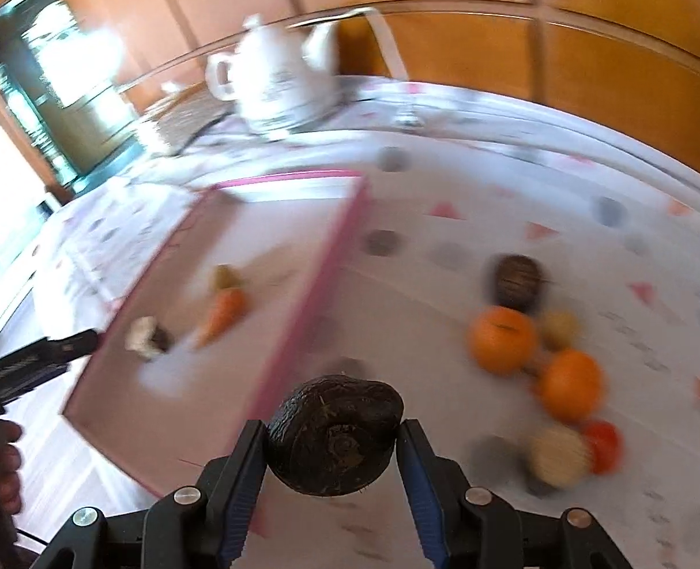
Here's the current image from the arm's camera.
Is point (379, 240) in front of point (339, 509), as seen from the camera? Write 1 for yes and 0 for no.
0
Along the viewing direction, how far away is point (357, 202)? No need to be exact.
Looks like 30 cm.
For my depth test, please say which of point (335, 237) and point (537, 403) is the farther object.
Point (335, 237) is the farther one.
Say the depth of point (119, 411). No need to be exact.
24 cm, roughly.
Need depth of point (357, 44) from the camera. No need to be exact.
It's about 47 cm away.
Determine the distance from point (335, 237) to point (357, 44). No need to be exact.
It's about 40 cm.
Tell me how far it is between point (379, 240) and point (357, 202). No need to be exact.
I'd say 4 cm.
